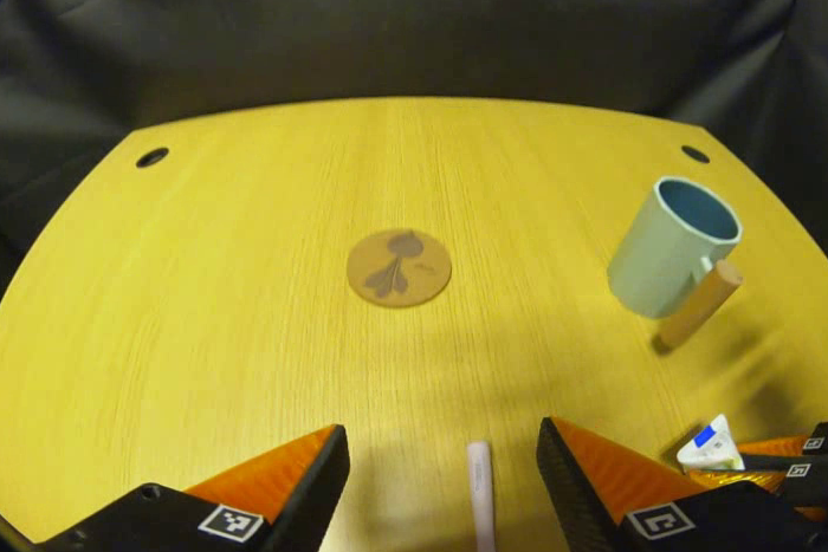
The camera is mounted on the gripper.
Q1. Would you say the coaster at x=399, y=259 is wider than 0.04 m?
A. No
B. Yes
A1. B. Yes

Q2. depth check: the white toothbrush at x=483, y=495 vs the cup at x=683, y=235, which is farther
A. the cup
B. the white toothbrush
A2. A. the cup

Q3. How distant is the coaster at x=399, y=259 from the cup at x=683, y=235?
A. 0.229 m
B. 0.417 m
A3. A. 0.229 m

